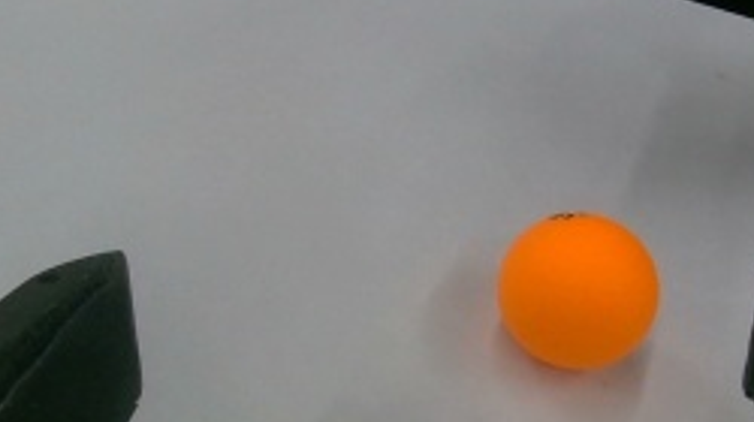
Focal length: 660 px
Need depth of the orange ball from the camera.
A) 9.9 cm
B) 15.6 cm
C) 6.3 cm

B

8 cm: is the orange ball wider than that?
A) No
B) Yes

A

